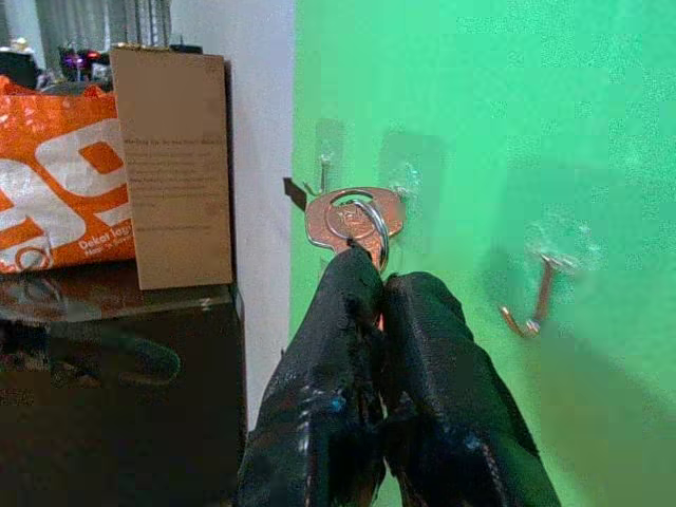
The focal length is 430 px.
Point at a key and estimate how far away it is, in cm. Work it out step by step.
Position in the image: (332, 224)
Endpoints: (311, 202), (395, 234)
Apparent span = sqrt((395 - 311)^2 + (234 - 202)^2) = 90 px
Actual span ≈ 2.6 cm
Depth = focal length * actual span / apparent span = 430 * 2.6 / 90 = 12.4 cm
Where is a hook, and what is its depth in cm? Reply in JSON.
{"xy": [552, 264], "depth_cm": 12.8}
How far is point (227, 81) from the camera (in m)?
0.696
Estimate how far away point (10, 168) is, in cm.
72.1
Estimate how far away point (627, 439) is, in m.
0.111
